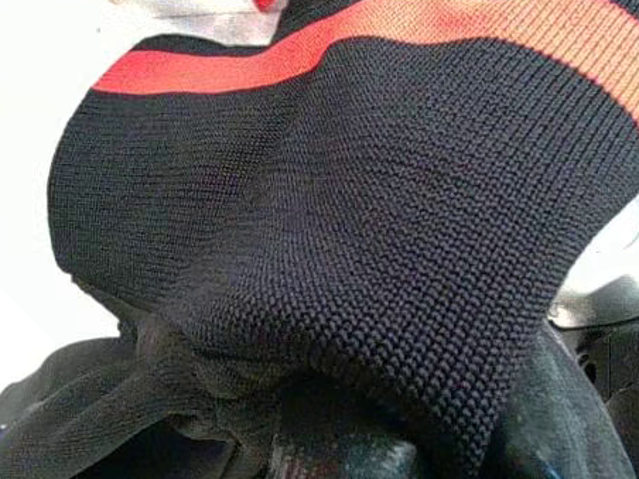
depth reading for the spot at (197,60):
0.12 meters.
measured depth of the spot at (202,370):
0.07 meters.
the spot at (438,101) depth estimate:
0.06 meters.
